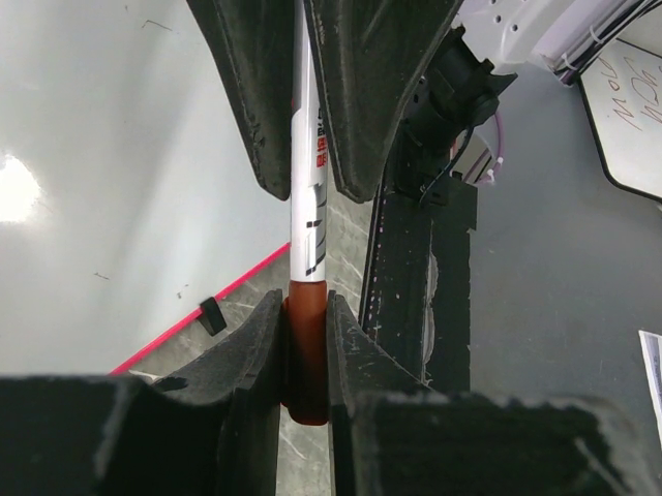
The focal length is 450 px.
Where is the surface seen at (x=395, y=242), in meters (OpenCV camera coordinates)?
(0.072, -0.006, 0.501)

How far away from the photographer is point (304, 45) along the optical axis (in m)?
0.120

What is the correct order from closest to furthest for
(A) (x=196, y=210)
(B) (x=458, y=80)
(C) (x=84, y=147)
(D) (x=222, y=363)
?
(D) (x=222, y=363) → (C) (x=84, y=147) → (A) (x=196, y=210) → (B) (x=458, y=80)

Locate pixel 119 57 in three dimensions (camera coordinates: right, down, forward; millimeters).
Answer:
(-158, -143, 331)

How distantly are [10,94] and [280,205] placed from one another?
8.56 inches

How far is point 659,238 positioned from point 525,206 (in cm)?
24.2

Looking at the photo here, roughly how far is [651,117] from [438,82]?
0.530 meters

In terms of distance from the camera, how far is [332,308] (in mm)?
125

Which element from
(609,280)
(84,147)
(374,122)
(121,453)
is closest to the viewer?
(121,453)

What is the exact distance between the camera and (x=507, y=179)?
603 mm

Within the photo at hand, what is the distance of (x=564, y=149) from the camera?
67.3cm

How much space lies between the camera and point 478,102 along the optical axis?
46.3 cm

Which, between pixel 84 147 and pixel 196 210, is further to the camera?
pixel 196 210

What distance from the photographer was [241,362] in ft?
0.294

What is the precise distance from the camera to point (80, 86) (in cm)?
31.6

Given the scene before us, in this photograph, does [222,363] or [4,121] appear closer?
[222,363]

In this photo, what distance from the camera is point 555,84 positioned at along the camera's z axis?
0.738 m

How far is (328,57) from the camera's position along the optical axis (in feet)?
0.326

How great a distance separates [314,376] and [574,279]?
1.783 ft

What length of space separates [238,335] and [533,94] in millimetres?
739

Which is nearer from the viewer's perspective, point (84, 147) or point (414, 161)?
point (84, 147)

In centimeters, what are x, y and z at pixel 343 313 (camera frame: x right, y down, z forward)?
(0.4, 1.8, 12.3)

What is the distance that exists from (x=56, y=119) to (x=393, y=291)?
13.20 inches
